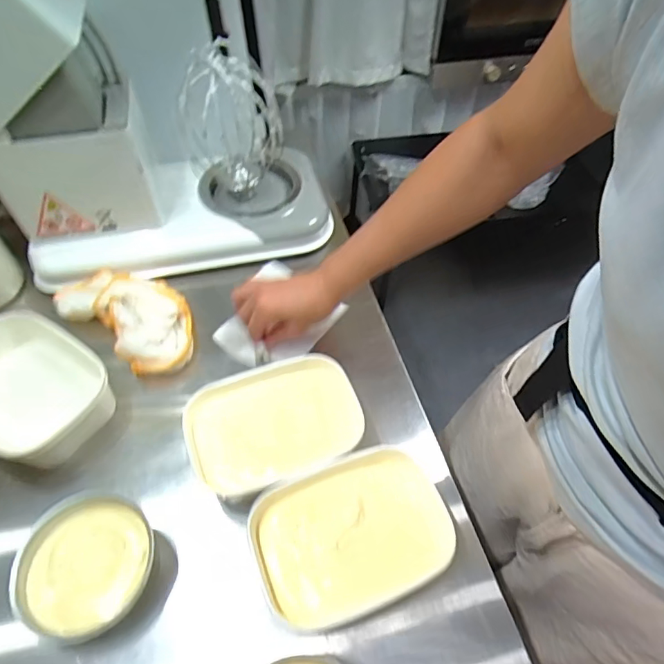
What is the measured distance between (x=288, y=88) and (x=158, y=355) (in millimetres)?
1315

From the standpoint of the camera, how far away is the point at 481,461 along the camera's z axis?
0.51m

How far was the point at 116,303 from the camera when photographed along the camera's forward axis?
0.55 metres

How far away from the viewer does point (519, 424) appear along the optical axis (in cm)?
43.2

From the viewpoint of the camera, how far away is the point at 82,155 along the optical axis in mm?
525

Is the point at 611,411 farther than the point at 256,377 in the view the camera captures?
No

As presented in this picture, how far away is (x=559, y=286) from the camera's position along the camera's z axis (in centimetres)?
155.5

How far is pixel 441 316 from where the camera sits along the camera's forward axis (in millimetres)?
1558

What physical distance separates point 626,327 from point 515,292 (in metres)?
1.40

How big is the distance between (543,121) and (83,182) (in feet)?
1.59

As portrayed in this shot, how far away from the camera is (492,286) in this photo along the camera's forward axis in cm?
155.6

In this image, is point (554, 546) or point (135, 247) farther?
point (135, 247)

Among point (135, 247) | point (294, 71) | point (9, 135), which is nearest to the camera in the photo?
point (9, 135)

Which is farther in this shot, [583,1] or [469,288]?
[469,288]

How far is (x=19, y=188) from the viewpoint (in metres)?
0.55

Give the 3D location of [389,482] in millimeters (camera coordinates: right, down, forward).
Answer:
(53, 139, 439)

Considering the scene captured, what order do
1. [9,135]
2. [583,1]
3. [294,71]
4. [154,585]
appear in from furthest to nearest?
1. [294,71]
2. [9,135]
3. [154,585]
4. [583,1]

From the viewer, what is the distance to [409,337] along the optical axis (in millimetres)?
1540

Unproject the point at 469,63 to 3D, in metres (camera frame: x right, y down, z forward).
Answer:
(0.435, -0.845, 1.500)

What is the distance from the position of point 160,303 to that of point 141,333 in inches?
2.26

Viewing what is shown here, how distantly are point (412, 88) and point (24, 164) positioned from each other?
1402 millimetres

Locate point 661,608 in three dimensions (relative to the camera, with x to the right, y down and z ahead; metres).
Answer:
(0.233, 0.195, 0.331)

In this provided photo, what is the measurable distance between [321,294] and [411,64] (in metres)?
1.37
